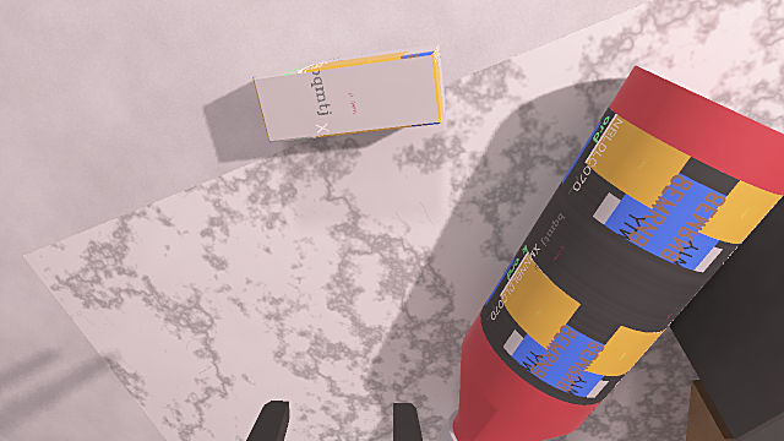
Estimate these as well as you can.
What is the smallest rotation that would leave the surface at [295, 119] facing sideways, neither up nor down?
90°

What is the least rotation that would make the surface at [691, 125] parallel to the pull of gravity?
58°

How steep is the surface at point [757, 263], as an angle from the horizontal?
90°

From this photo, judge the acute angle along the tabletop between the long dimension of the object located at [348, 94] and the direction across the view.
9°

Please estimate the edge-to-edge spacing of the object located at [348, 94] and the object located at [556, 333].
5 cm

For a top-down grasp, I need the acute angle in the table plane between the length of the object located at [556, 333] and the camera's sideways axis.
68°

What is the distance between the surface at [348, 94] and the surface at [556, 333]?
11 cm

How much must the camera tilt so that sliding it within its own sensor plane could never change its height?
27°

